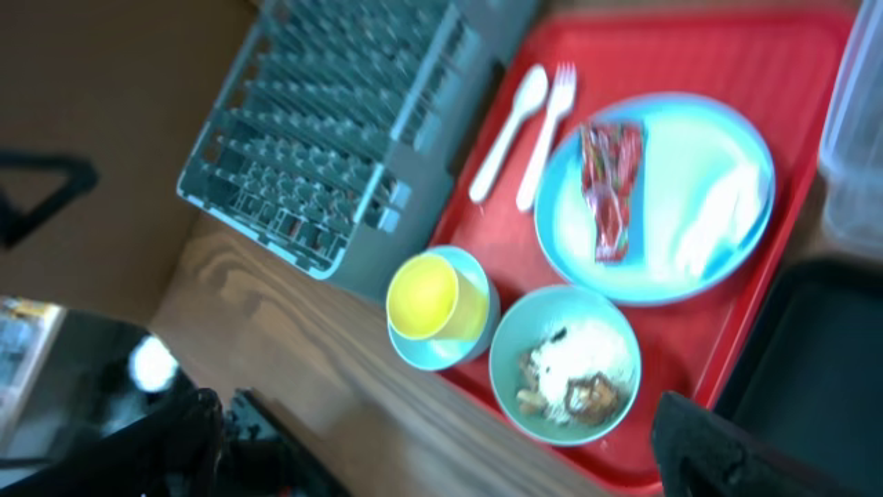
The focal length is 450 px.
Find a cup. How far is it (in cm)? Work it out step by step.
Pixel: (436, 304)
Opposite edges: (388, 295), (487, 297)
Span in pixels = √((487 - 388)² + (297 - 295)²) = 99 px
True span ≈ 9.1 cm
Distance = focal length · true span / span in pixels = 450 · 9.1 / 99 = 41.4 cm
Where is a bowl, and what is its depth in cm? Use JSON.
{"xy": [556, 308], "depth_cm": 38.4}
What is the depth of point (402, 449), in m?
0.460
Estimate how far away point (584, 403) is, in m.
0.344
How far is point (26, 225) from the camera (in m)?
0.281
